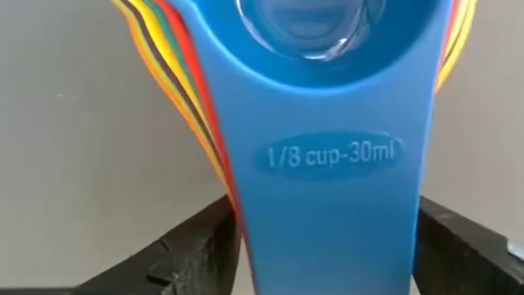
Question: What is the blue measuring cup's position relative to the fingertips, in the tool frame? Report lengths in cm. Say it as you would aloud.
Answer: Left: one centimetre, up: five centimetres and back: one centimetre.

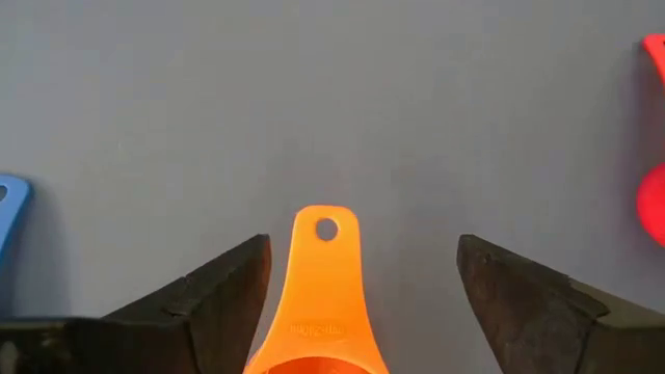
Question: What is the smooth orange cup's position relative to the fingertips, in the tool frame? Report lengths in cm. Say it as you would aloud.
Answer: Left: two centimetres, down: four centimetres and forward: one centimetre.

